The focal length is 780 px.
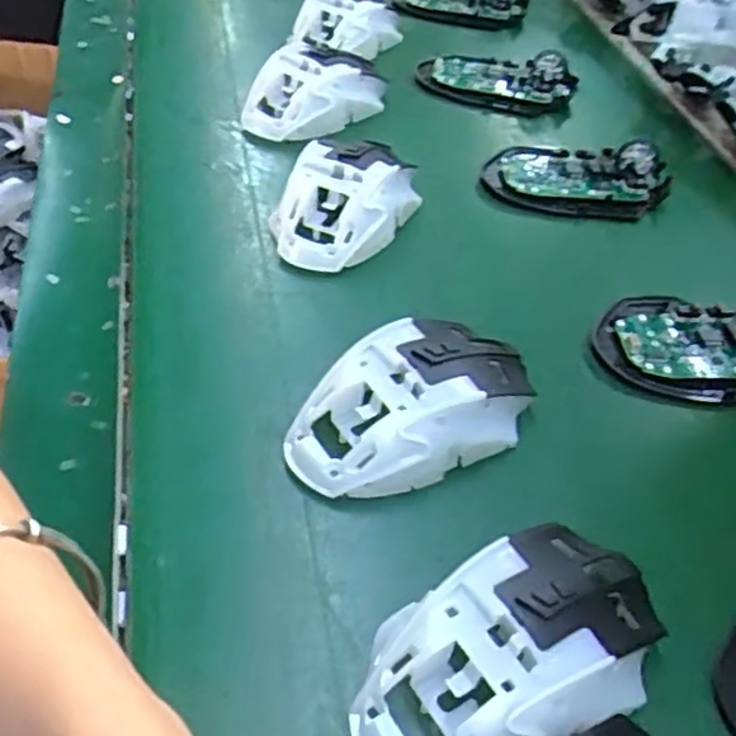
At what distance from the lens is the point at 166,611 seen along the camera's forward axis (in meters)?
0.287

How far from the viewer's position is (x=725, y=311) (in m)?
0.402

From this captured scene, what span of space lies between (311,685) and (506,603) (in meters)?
0.074

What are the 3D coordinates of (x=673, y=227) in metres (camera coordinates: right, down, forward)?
(0.193, -0.089, 0.496)

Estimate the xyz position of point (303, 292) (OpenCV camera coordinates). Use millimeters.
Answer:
(-34, -40, 417)

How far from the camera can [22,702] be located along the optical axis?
180mm

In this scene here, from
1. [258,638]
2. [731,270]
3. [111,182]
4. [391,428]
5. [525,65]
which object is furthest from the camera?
[525,65]

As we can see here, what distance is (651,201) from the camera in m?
0.493

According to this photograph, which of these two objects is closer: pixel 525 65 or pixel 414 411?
pixel 414 411

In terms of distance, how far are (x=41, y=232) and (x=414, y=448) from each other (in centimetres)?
25.5

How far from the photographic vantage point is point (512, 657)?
0.248 metres

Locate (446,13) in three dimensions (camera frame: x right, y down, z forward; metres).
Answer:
(0.068, -0.307, 0.679)

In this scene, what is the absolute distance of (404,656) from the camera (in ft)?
0.836

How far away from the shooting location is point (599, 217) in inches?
18.81

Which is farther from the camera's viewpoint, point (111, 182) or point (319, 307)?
point (111, 182)

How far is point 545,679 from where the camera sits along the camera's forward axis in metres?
0.243

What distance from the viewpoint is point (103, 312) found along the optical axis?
0.388 m

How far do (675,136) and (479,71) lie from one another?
0.156 metres

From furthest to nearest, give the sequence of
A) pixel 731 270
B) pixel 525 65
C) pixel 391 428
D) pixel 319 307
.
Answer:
pixel 525 65 → pixel 731 270 → pixel 319 307 → pixel 391 428

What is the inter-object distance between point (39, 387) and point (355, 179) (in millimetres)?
196

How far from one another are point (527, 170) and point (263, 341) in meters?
0.218

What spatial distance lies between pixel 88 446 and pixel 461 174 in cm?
28.5

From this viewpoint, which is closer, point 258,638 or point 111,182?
point 258,638
